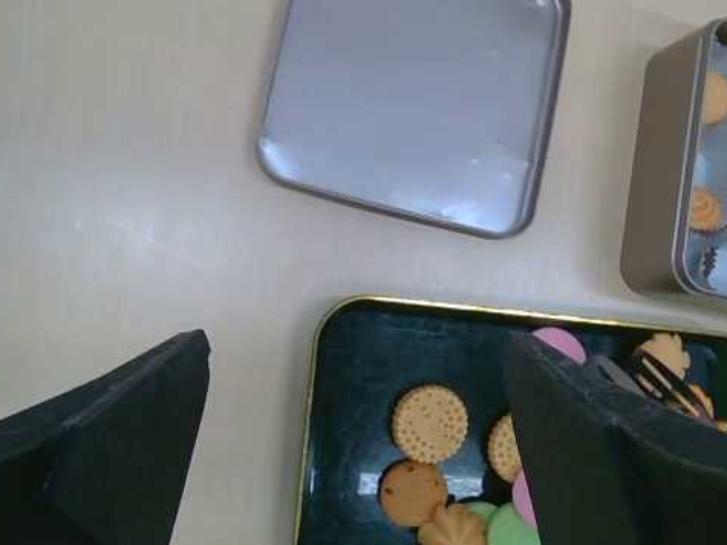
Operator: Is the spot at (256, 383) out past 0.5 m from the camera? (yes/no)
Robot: no
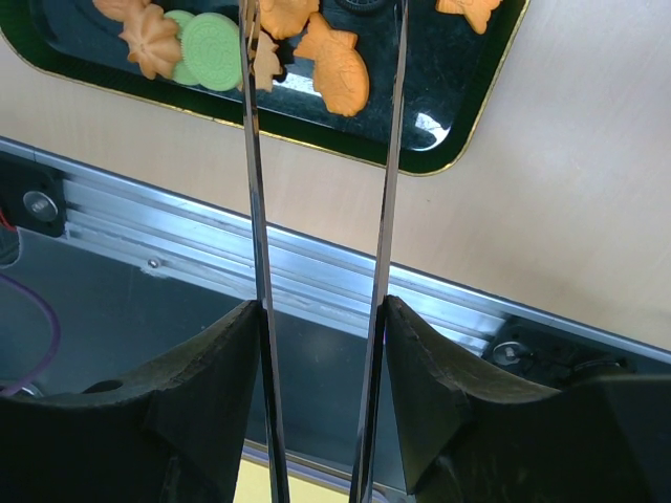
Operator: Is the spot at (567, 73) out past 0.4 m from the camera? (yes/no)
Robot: no
